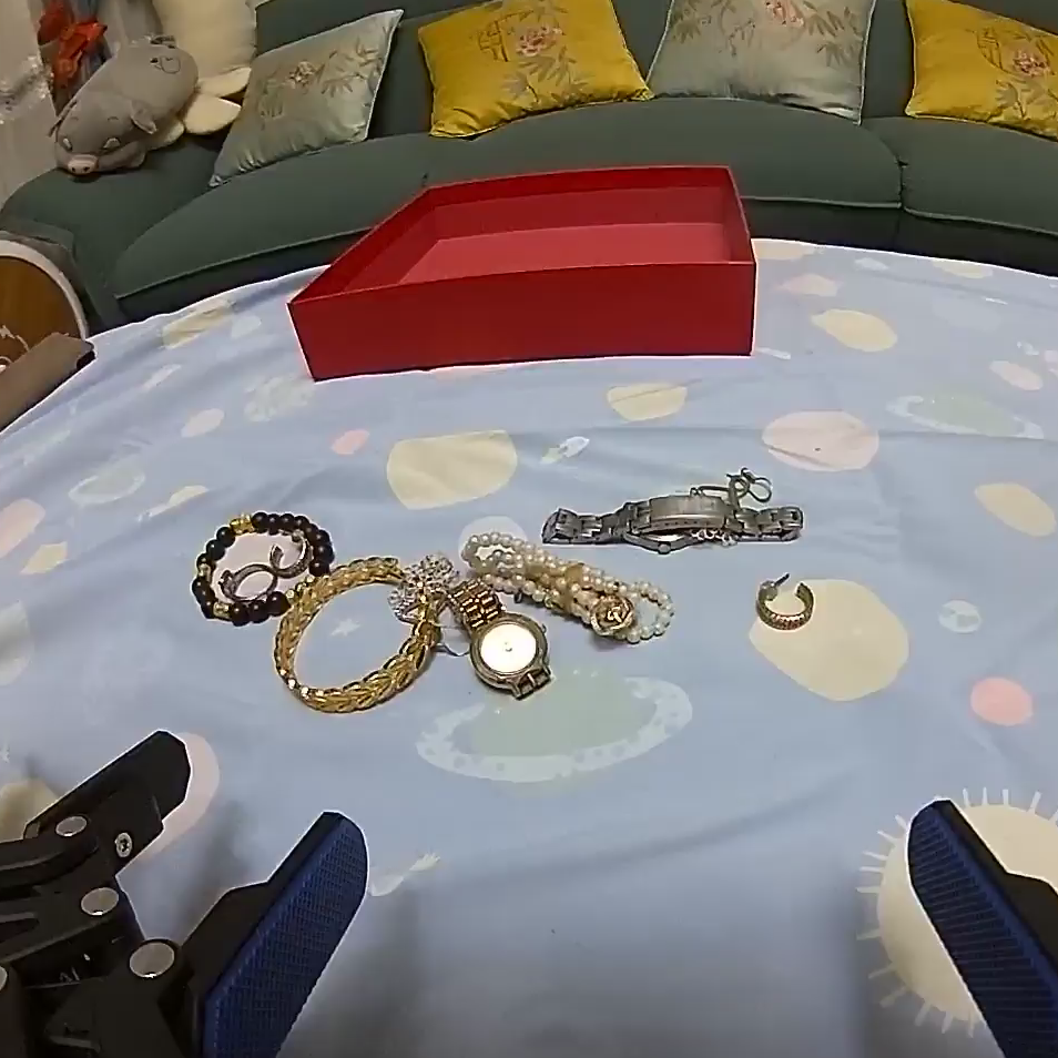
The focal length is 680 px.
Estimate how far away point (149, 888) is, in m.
0.147
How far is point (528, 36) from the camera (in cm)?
94.2
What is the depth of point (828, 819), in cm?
15.7
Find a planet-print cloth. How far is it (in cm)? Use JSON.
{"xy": [640, 1047], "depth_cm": 12.4}
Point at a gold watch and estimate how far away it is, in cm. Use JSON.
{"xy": [510, 657], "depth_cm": 19.0}
